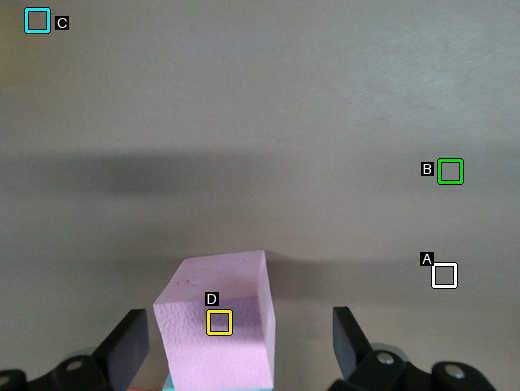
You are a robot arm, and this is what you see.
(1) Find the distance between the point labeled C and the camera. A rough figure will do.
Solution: 209 millimetres.
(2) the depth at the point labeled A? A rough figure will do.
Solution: 223 millimetres.
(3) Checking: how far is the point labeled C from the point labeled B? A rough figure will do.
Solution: 294 millimetres.
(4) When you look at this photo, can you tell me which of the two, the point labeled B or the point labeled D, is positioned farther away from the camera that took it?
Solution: The point labeled B.
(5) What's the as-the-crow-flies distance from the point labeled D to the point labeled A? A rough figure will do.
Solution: 163 millimetres.
